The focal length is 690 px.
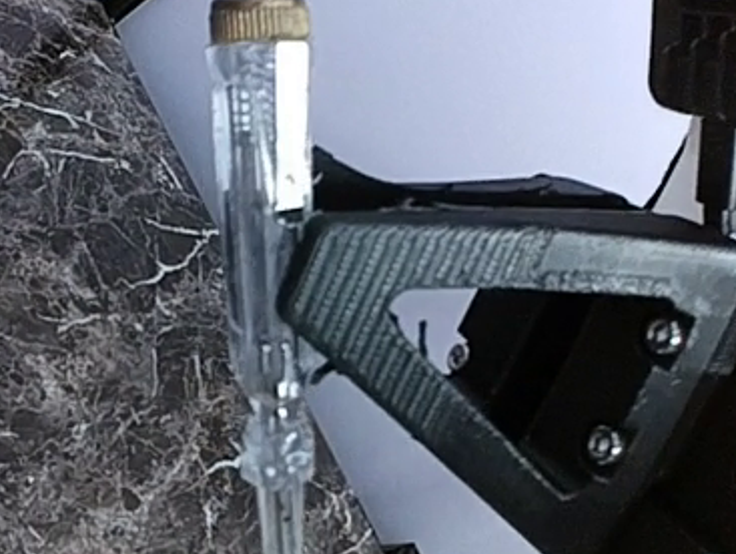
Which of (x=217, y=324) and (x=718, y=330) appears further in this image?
(x=217, y=324)

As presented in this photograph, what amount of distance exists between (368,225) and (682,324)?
0.057 metres

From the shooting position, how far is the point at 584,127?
2.116 feet

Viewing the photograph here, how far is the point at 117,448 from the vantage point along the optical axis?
1.359 ft

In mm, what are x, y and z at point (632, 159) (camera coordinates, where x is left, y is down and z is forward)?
(-261, -114, 637)

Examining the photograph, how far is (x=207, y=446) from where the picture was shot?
50.0 cm

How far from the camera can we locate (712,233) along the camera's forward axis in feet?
0.375

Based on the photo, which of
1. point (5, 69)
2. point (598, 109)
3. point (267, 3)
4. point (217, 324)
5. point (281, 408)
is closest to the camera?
point (267, 3)

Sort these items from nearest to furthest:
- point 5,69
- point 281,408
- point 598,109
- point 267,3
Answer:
point 267,3
point 281,408
point 5,69
point 598,109

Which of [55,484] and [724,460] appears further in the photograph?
[55,484]

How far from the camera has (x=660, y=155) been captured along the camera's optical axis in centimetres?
62.9

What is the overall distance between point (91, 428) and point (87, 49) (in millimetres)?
394

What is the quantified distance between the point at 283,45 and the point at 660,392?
0.081m

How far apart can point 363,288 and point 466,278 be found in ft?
0.050

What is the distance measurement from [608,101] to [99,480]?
1.827 feet

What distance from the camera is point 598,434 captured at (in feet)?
0.371

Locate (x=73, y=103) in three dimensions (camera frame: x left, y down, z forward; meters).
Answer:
(0.252, -0.154, 0.547)

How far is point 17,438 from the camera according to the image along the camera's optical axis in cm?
34.2

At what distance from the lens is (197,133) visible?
27.51 inches

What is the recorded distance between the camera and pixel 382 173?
0.703 m

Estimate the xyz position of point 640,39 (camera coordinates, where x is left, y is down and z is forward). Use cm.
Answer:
(-27.4, -23.0, 61.9)

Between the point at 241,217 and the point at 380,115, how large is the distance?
62.6cm

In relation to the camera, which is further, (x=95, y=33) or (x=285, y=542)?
(x=95, y=33)
